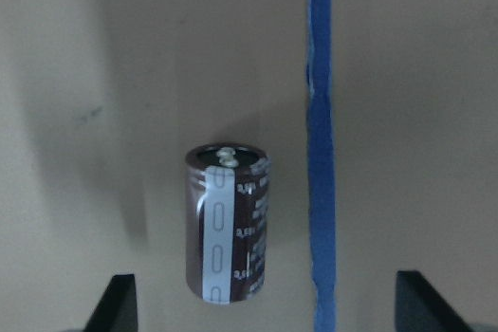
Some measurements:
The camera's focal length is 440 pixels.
The capacitor at <227, 181> sits 4.6 cm from the gripper's fingertips.
